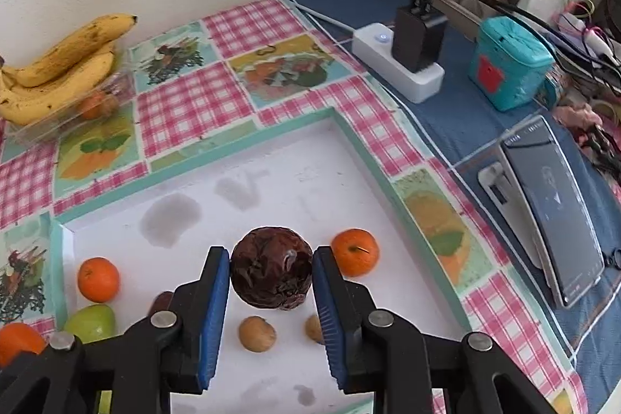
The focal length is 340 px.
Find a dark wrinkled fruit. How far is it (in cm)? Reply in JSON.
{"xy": [270, 269], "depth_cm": 11.1}
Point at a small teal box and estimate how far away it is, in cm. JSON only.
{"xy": [510, 64], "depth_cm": 26.4}
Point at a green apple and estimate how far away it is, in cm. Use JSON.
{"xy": [93, 324], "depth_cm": 21.0}
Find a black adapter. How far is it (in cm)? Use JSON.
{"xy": [419, 30], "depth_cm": 27.4}
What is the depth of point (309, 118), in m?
0.298
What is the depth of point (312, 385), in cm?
19.8
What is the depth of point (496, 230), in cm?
23.9
